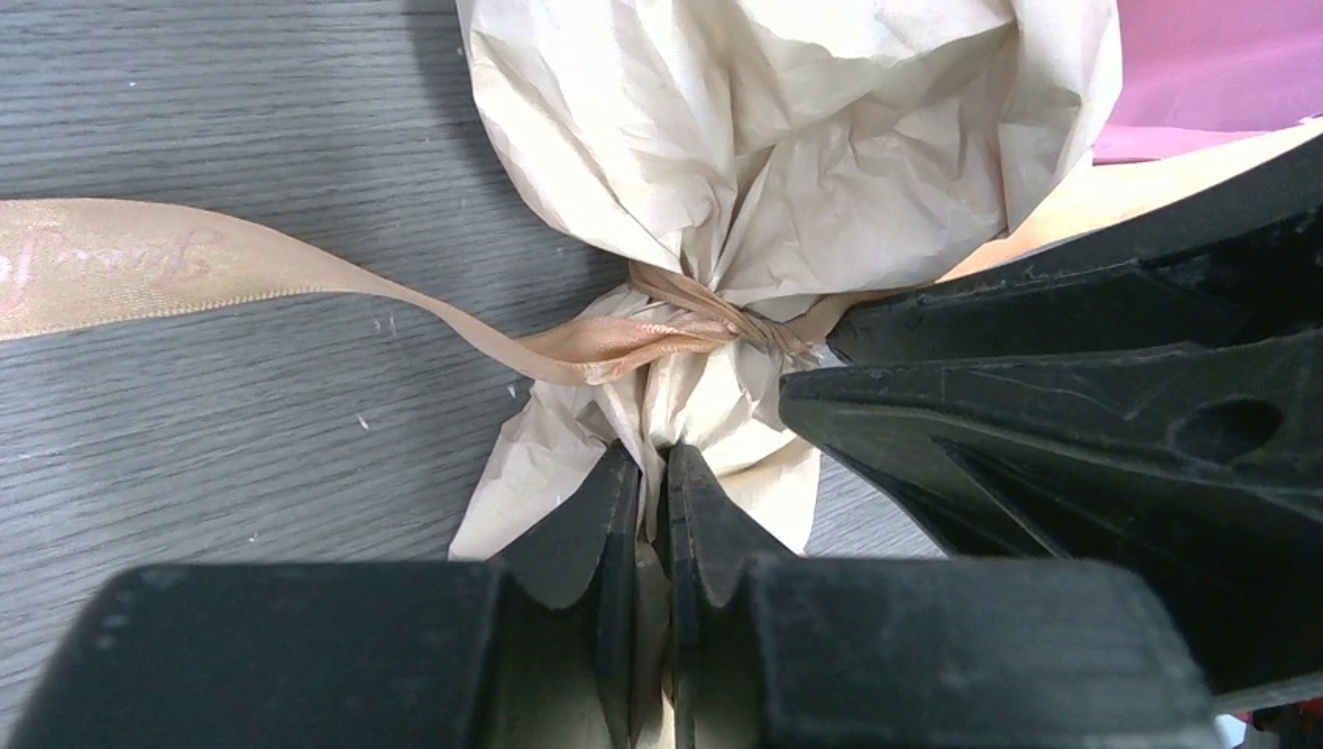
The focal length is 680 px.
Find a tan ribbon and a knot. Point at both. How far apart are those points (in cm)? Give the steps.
Tan ribbon: pixel (108, 261), depth: about 12.4 cm
Knot: pixel (654, 281), depth: about 14.5 cm
Difference across the image: about 10.2 cm
Depth difference = 14.5 - 12.4 = 2.1 cm
Distance = sqrt(difference across the image^2 + depth difference^2) = sqrt(10.2^2 + 2.1^2) = 10.4 cm
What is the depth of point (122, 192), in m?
0.12
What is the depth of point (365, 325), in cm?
14.8
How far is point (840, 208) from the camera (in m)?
0.14
